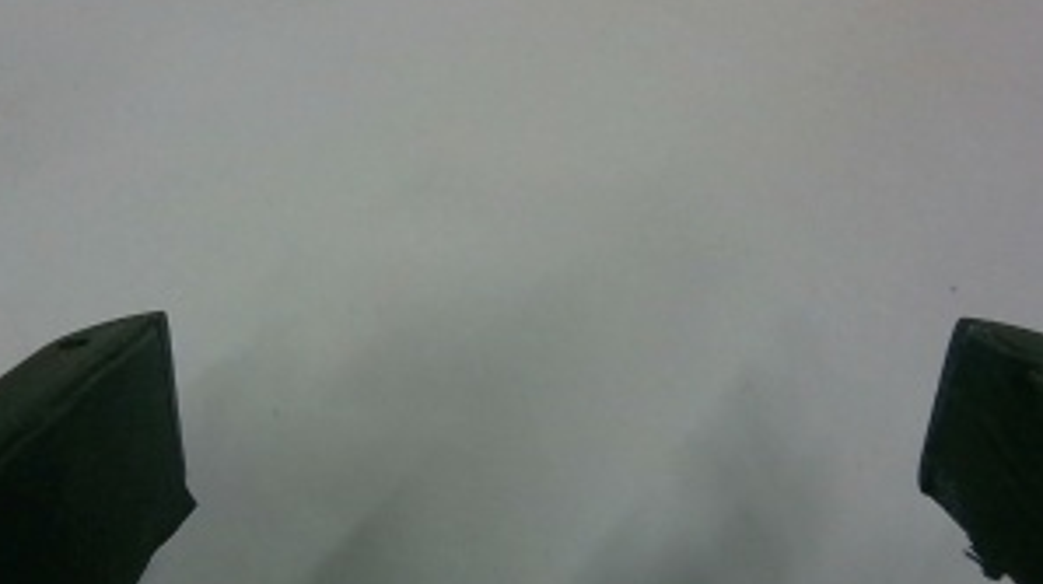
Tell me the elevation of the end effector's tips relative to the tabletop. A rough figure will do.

3 centimeters

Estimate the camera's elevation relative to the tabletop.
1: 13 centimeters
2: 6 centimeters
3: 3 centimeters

1

